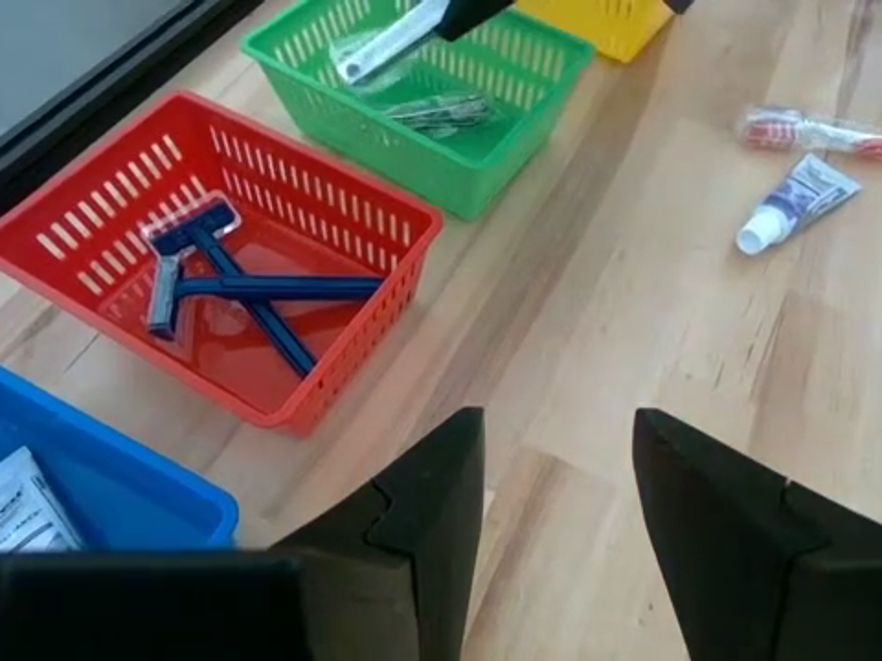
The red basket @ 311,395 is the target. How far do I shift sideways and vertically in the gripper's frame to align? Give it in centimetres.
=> Left 8.5 cm, down 4.3 cm.
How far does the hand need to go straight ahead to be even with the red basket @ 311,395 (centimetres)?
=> Approximately 10.7 cm.
